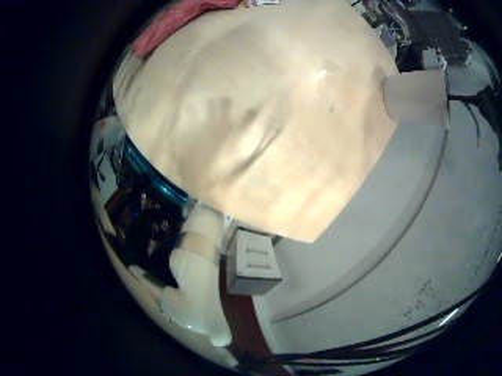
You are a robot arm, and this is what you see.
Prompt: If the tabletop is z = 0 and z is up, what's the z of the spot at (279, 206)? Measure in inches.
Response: around 0.0 inches

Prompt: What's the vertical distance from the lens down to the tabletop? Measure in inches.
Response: around 9.3 inches

